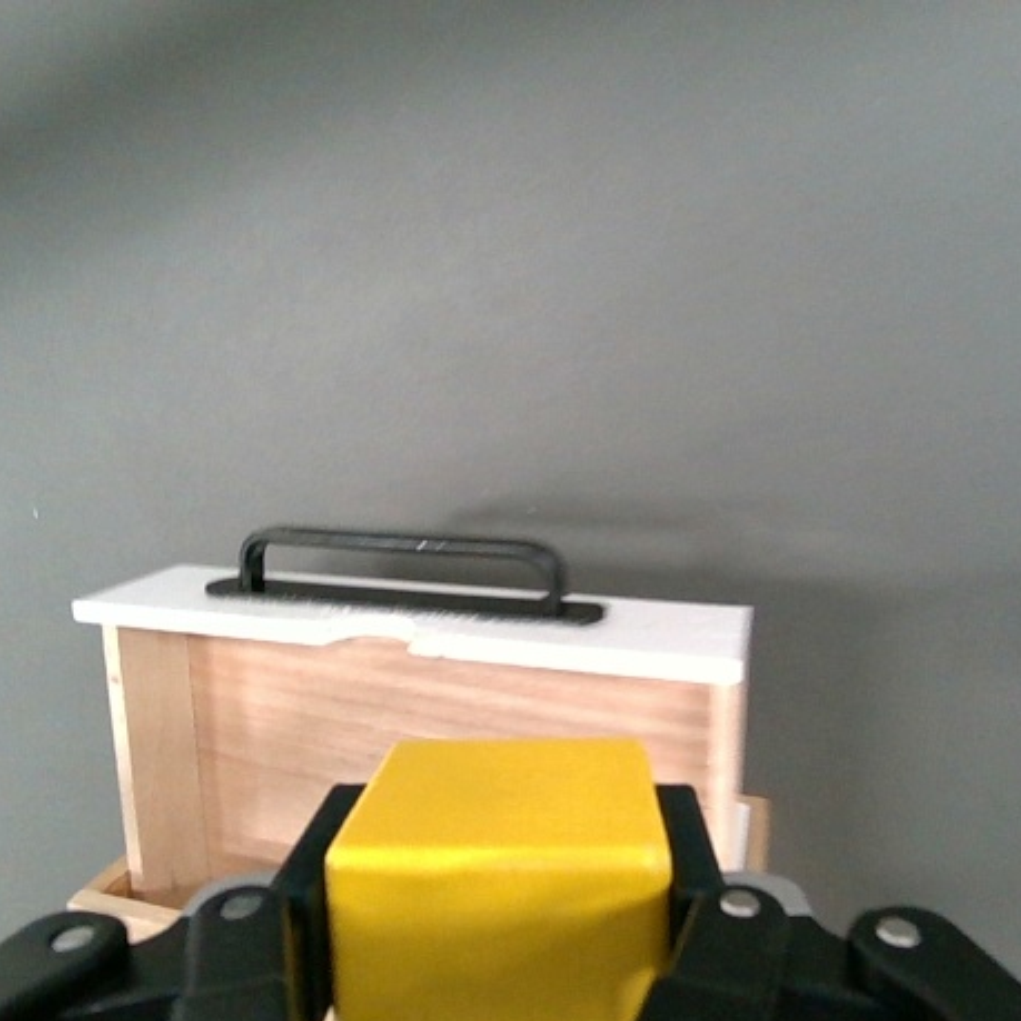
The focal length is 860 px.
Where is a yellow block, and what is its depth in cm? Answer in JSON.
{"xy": [497, 868], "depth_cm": 11.2}
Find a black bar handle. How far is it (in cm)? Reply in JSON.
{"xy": [552, 606], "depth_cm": 39.1}
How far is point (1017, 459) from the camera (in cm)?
45.4
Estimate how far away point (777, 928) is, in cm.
10.9
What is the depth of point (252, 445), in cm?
56.0
